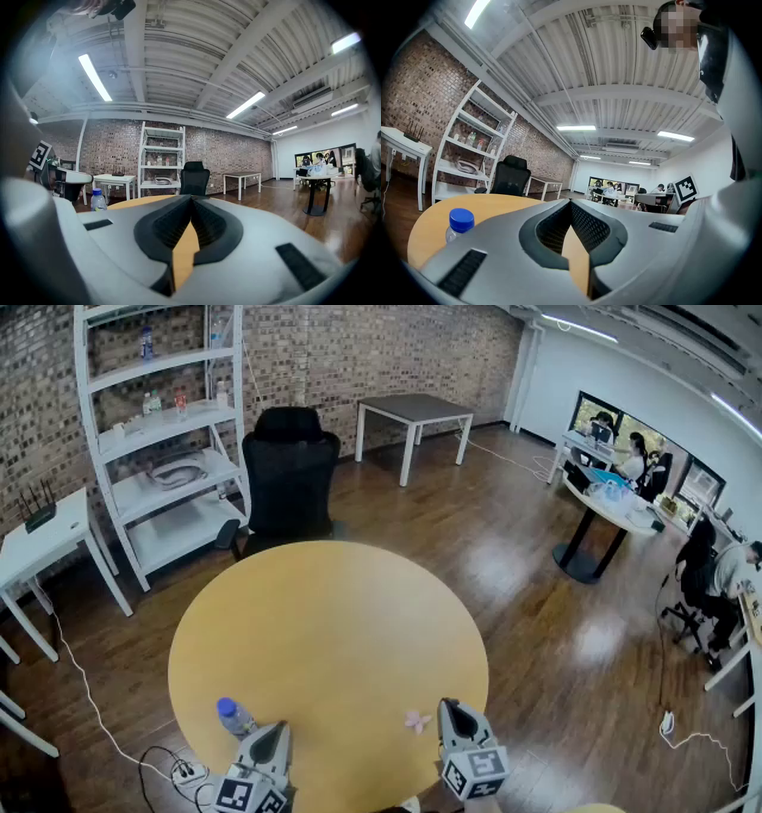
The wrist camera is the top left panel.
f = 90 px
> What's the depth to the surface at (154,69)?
42.9 in
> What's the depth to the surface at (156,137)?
93.2 in
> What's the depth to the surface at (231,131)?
129.7 in
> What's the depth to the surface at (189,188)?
51.9 in
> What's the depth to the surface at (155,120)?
98.4 in
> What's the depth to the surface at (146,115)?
96.3 in
